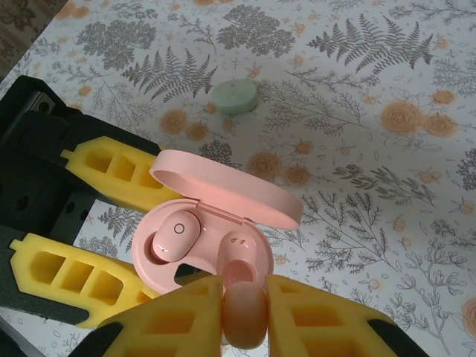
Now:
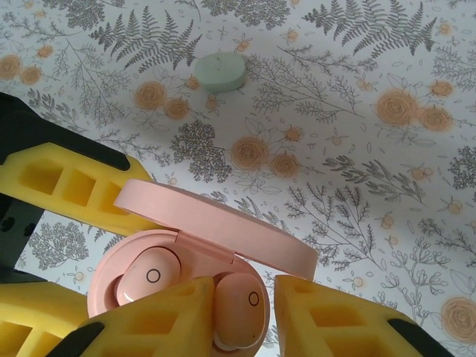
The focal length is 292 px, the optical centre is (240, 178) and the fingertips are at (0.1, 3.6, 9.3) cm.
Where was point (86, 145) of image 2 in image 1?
[129, 138]
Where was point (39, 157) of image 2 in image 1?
[97, 146]
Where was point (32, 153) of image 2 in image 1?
[92, 143]
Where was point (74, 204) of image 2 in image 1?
[121, 180]
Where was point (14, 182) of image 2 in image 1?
[81, 164]
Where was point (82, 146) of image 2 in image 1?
[126, 138]
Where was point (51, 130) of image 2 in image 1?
[105, 128]
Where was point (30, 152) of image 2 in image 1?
[91, 143]
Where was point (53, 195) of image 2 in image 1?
[106, 173]
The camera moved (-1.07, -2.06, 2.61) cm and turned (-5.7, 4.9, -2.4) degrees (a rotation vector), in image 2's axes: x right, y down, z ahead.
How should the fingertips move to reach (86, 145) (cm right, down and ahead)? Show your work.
In image 1: (129, 138)
Lens distortion: small
Corrected for the turn = (129, 138) rotated by (5.7, -4.9, 2.4) degrees = (99, 100)
Parallax in y = 100 - 145 = -45 px
Pixels from centre = 100 - 178 = -78 px
Depth = (focal length * move down - pixels from centre * move ahead) / parallax = (292 * (-2.06) - (-78) * 2.61) / (-45) = (-601.52 - (-203.58)) / (-45) = -397.94 / (-45) = 8.8 cm
Right of the camera = (x - centre x) * depth / focal length = (86 - 240) * 8.8 / 292 = -4.6 cm
Down from the camera = (y - centre y) * depth / focal length = (145 - 178) * 8.8 / 292 = -1.0 cm
From the fingertips = (right, down, depth) - fingertips = (-4.6, -1.0, 8.8) - (0.1, 3.6, 9.3) = (-4.7, -4.6, -0.5) cm
Between the fingers? no
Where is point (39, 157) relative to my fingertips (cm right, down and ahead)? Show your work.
In image 1: (97, 146)
Lens distortion: small
Corrected for the turn = (97, 146) rotated by (5.7, -4.9, 2.4) degrees = (64, 107)
Parallax in y = 107 - 157 = -50 px
Pixels from centre = 107 - 178 = -71 px
Depth = (focal length * move down - pixels from centre * move ahead) / parallax = (292 * (-2.06) - (-71) * 2.61) / (-50) = (-601.52 - (-185.31)) / (-50) = -416.21 / (-50) = 8.3 cm
Right of the camera = (x - centre x) * depth / focal length = (39 - 240) * 8.3 / 292 = -5.7 cm
Down from the camera = (y - centre y) * depth / focal length = (157 - 178) * 8.3 / 292 = -0.6 cm
From the fingertips = (right, down, depth) - fingertips = (-5.7, -0.6, 8.3) - (0.1, 3.6, 9.3) = (-5.8, -4.2, -1.0) cm
Between the fingers? no
